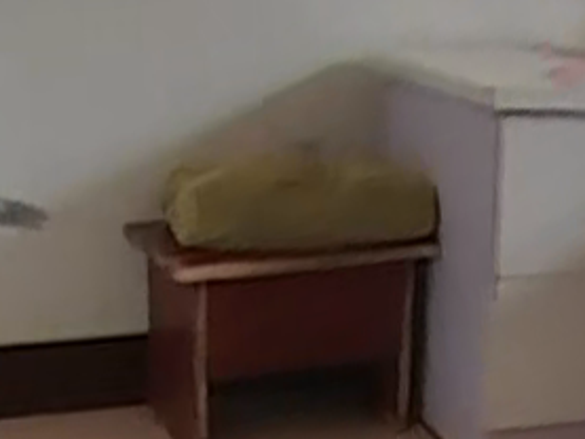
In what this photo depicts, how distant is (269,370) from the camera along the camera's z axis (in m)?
1.659

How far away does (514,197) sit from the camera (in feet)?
4.735

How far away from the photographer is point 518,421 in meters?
1.568

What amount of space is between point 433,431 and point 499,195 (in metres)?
0.403

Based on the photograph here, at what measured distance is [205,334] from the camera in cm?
159.4

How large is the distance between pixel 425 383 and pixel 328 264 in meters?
0.212

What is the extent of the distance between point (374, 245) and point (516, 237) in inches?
8.85

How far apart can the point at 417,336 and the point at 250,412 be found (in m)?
0.229

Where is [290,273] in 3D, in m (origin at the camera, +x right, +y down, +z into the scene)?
(-0.002, 0.065, 1.612)

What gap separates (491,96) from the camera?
1.425m

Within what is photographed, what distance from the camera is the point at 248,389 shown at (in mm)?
1664

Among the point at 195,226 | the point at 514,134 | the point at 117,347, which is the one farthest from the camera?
the point at 117,347

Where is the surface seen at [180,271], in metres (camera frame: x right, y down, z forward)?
(-0.129, 0.060, 1.556)

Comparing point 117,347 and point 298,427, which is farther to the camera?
point 117,347

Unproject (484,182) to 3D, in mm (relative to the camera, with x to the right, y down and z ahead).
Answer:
(224, -43, 1550)

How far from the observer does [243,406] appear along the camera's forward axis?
5.497 ft

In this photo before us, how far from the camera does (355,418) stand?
170.4cm

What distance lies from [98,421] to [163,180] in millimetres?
337

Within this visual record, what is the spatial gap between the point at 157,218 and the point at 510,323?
1.687ft

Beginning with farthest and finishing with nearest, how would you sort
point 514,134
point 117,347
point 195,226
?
1. point 117,347
2. point 195,226
3. point 514,134

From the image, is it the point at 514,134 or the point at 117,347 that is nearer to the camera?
the point at 514,134

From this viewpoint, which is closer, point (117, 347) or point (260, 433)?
point (260, 433)

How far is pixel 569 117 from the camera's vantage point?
1446mm
